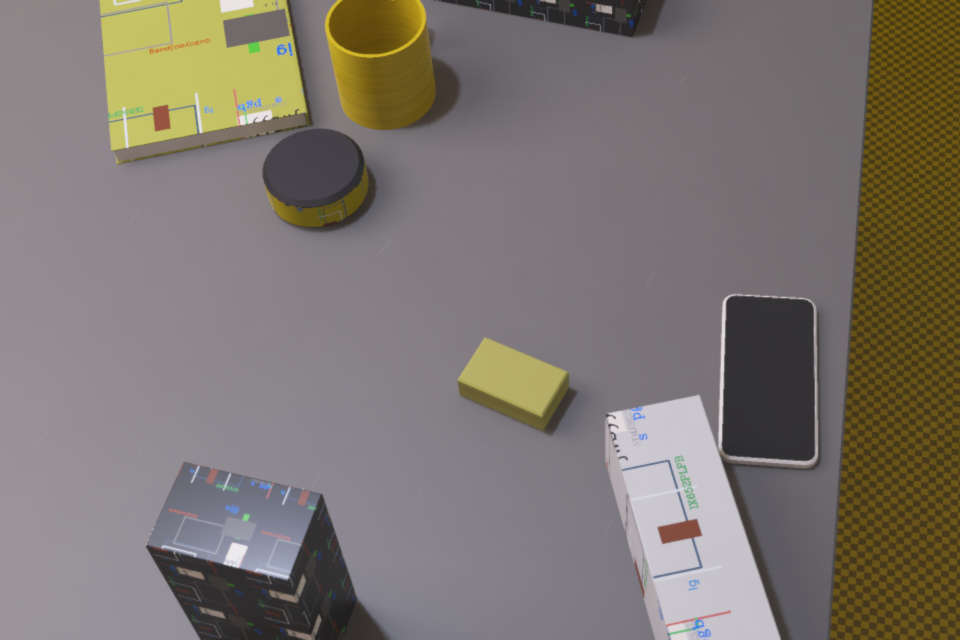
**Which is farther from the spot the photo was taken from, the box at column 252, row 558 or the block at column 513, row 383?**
the block

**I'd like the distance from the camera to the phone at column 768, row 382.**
4 ft

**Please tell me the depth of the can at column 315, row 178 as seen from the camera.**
4 ft

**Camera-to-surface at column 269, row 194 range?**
4 ft

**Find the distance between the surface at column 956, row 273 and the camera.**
6 ft

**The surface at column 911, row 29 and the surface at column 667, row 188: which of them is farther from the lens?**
the surface at column 911, row 29

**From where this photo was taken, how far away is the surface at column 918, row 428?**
6 ft

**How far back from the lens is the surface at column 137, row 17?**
4 ft

